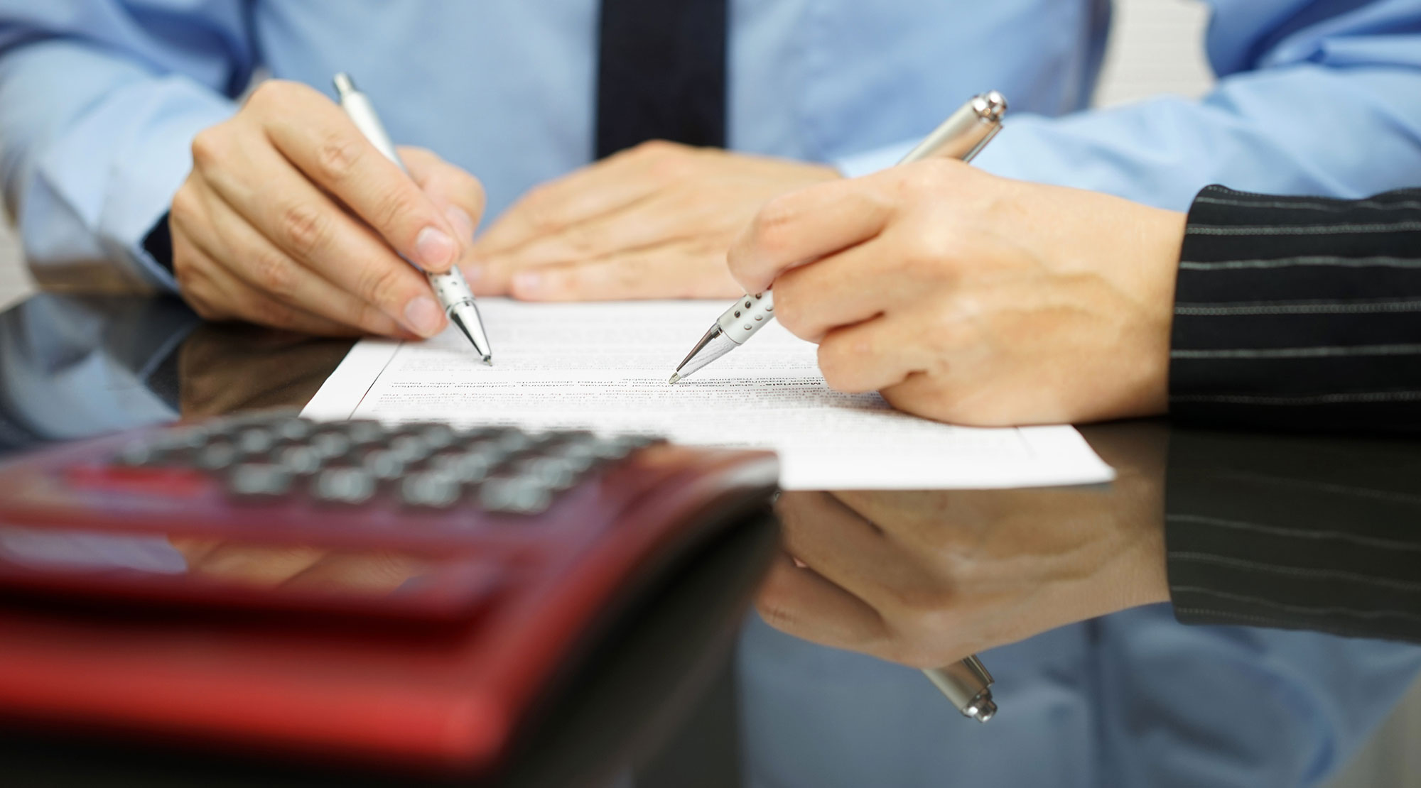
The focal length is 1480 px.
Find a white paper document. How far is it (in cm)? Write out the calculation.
Position in the image: (689, 412)
Opposite edges: (354, 349), (1104, 463)
Size in pixels = √((1104 − 354)² + (463 − 349)²) = 759 px
Actual size ≈ 23.5 cm
Distance from the camera = focal length × actual size / size in pixels = 1480 × 23.5 / 759 = 45.8 cm
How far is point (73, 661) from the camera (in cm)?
26.0
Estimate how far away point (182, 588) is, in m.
0.27
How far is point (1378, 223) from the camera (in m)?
0.44
